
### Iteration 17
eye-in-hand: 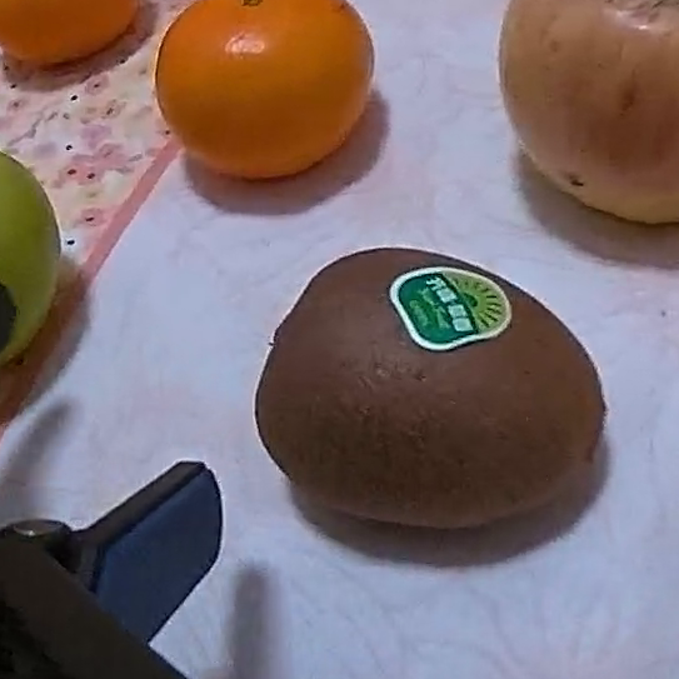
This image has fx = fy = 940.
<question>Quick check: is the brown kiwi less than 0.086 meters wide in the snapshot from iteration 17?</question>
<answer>yes</answer>

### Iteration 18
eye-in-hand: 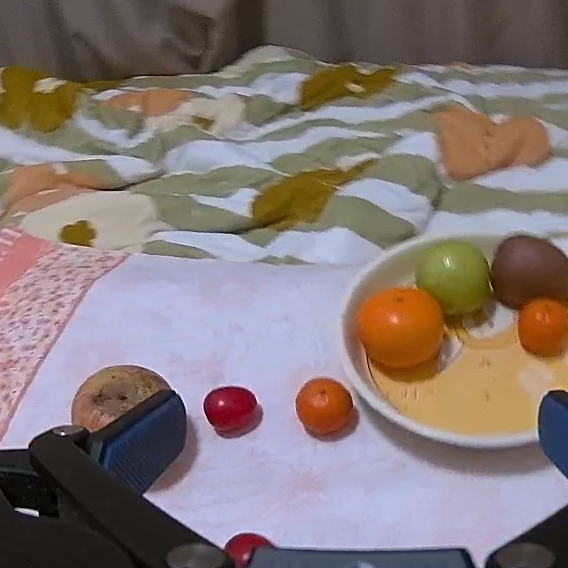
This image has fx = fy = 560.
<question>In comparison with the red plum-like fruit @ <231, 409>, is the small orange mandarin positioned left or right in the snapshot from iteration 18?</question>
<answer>right</answer>
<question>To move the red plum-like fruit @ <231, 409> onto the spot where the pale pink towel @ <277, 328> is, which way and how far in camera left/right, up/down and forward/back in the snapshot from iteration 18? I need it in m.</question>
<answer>right by 0.020 meters; up by 0.044 meters; forward by 0.079 meters</answer>
